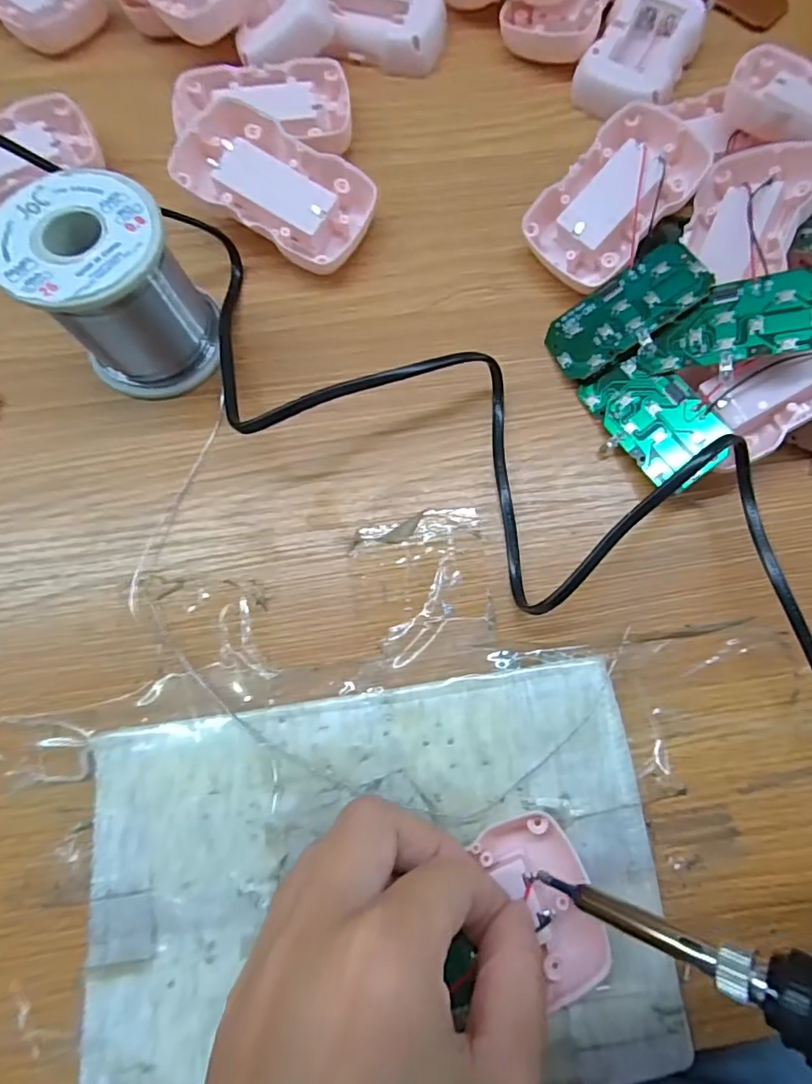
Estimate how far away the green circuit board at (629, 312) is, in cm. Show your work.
Endpoints: (557, 364), (699, 262)
True size ≈ 8.1 cm
Size in the image = √((699 - 557)² + (364 - 262)²) = 175 px
Focal length ≈ 550 px
Depth = focal length × true size / size in the image = 550 × 8.1 / 175 = 25.5 cm
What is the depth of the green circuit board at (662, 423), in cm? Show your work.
Endpoints: (615, 366), (688, 462)
True size ≈ 5.4 cm
Size in the image = √((688 - 615)² + (462 - 366)²) = 121 px
Depth = focal length × true size / size in the image = 550 × 5.4 / 121 = 24.5 cm
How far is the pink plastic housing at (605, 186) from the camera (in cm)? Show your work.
Endpoints: (684, 123), (545, 266)
True size ≈ 9.9 cm
Size in the image = √((684 - 545)² + (266 - 123)²) = 199 px
Depth = focal length × true size / size in the image = 550 × 9.9 / 199 = 27.4 cm
